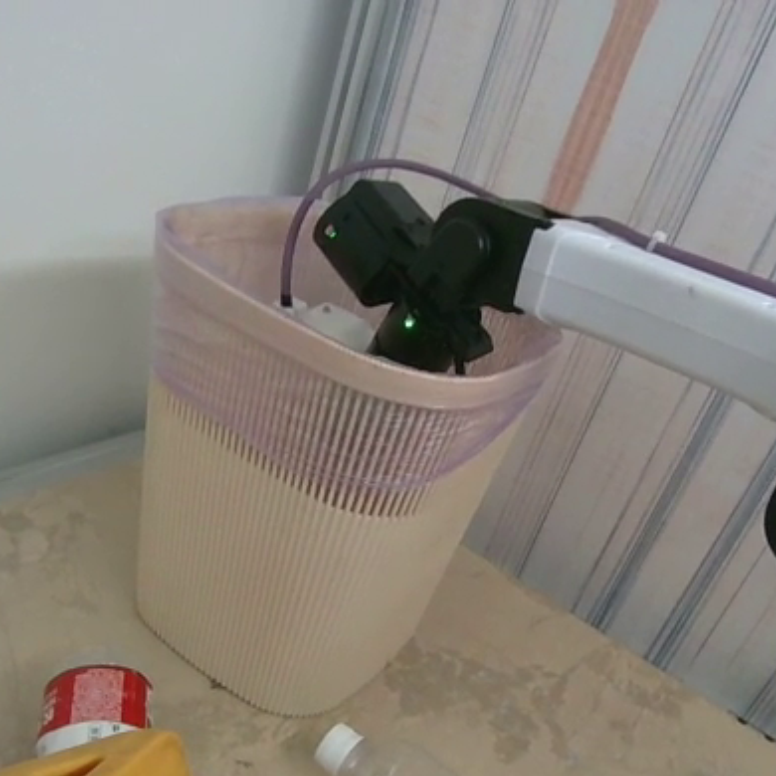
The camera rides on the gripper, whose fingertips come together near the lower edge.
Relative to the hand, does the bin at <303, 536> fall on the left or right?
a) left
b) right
a) left
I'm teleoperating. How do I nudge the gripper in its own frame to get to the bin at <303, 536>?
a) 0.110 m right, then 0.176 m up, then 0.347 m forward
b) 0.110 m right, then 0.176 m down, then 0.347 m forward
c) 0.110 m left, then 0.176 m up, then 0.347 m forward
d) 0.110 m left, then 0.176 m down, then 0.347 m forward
d) 0.110 m left, then 0.176 m down, then 0.347 m forward
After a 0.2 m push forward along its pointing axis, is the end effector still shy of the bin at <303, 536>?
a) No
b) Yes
b) Yes
